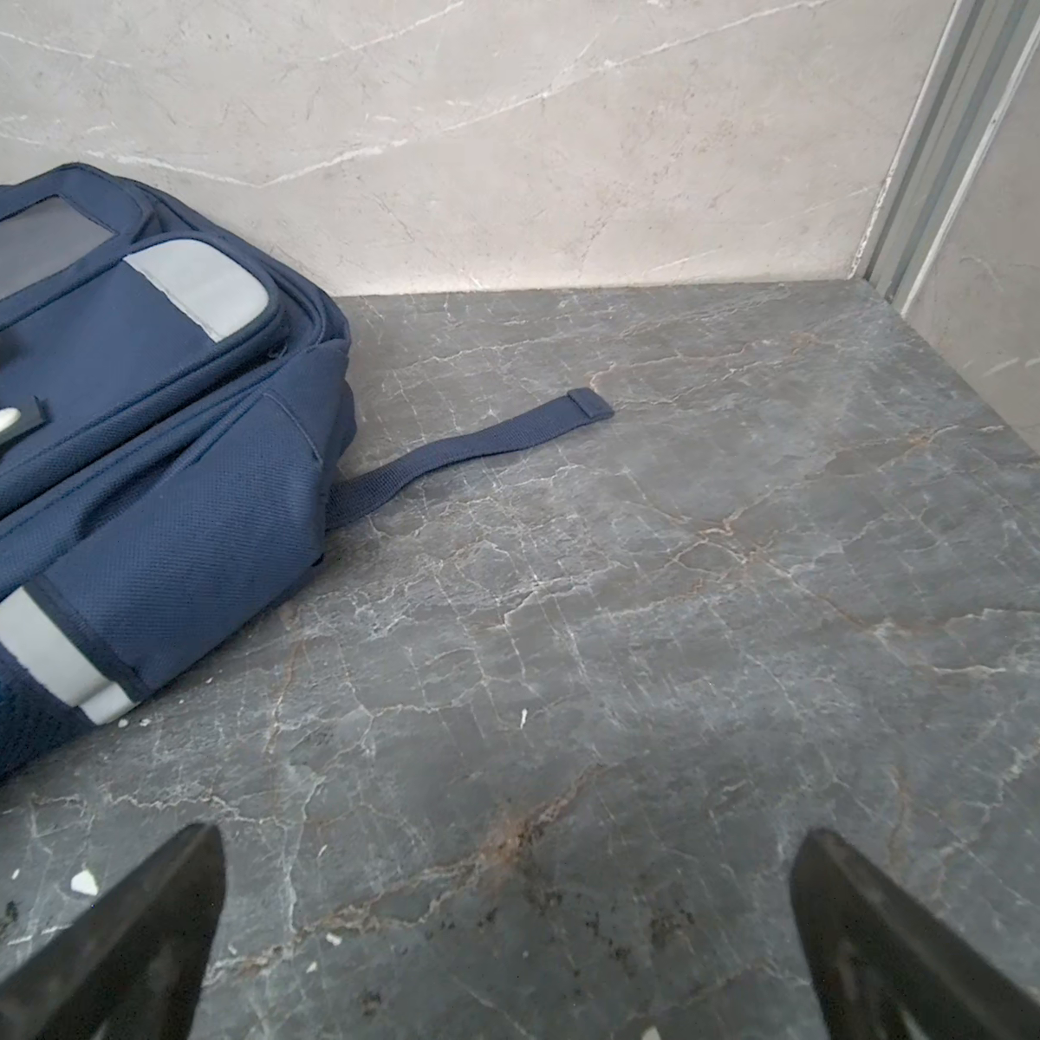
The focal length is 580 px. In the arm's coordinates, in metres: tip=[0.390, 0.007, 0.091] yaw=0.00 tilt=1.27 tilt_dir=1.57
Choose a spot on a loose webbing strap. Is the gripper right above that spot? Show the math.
Loose webbing strap: at (482, 440)
Spot straight below the gripper: (510, 968)
Offset right in the image ~ -0.014 m
Offset up in the image ~ 0.204 m
Image right, in the arm's axes = (cos(yaw), sin(yaw)) = (cos(0.00), sin(0.00)) = (1.000, 0.000)
Image up, in the arm's axes = (-sin(yaw), cos(yaw)) = (0.000, 1.000)
Move = offset right * image right + offset up * image up = -0.014 * (1.000, 0.000) + 0.204 * (0.000, 1.000) = (-0.014, 0.204) m
New position = tip + move = (0.390, 0.007) + (-0.014, 0.204) = (0.376, 0.211) m
Length of the move = sqrt((-0.014)**2 + 0.204**2) = 0.204 m
Lined up (within 0.02 m)? 0.204 >= 0.02, so no
